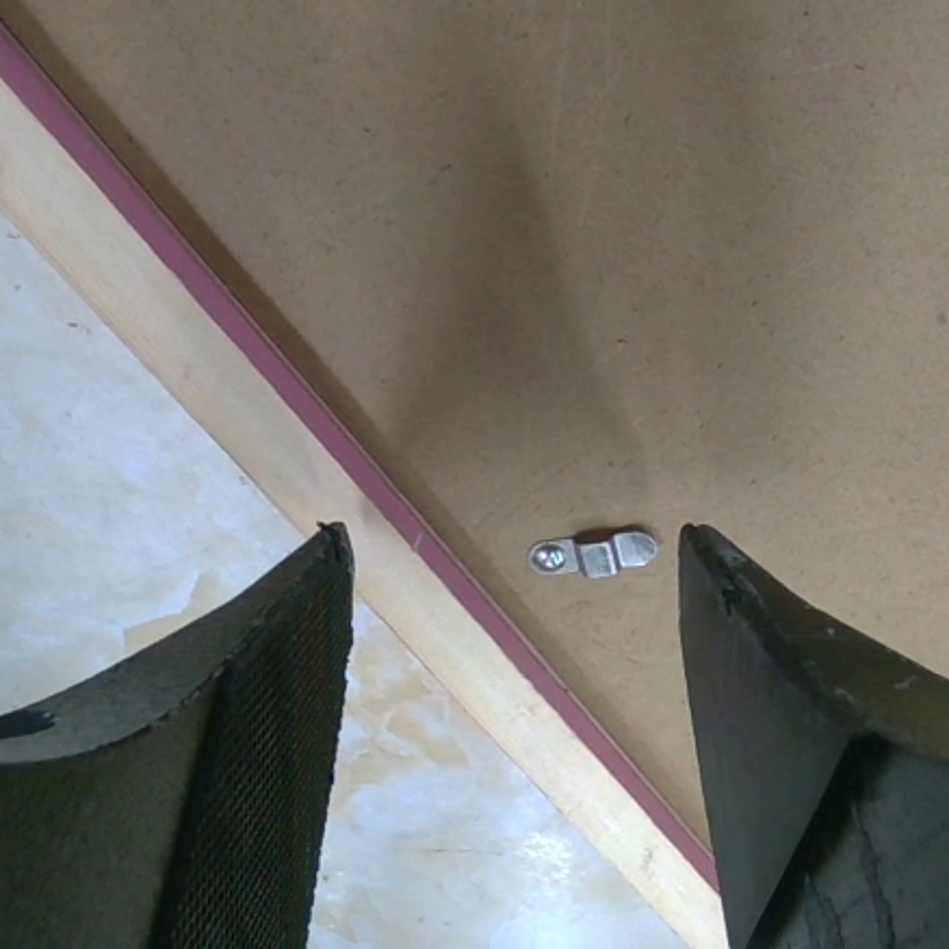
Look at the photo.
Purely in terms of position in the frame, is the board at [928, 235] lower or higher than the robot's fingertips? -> Higher.
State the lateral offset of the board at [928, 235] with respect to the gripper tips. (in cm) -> 6.2 cm right.
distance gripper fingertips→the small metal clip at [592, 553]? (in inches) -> 1.0 in.
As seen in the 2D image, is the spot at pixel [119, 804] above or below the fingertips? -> Below.
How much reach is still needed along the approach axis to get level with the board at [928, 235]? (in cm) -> 3.2 cm.
